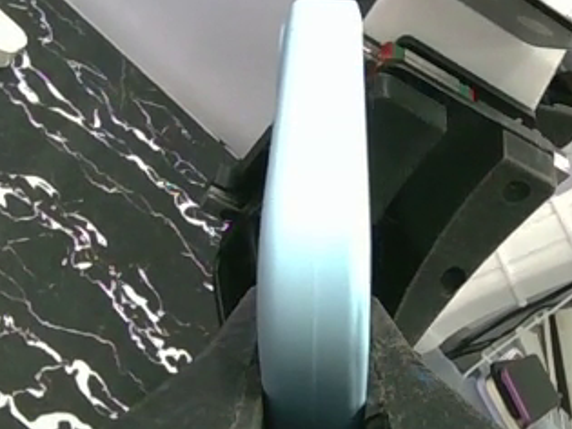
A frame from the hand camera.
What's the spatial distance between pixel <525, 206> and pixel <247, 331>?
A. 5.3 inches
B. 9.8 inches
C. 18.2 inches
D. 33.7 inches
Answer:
A
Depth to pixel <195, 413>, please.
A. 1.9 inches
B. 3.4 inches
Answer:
B
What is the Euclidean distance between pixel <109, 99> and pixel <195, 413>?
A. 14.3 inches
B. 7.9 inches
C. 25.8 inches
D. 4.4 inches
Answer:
C
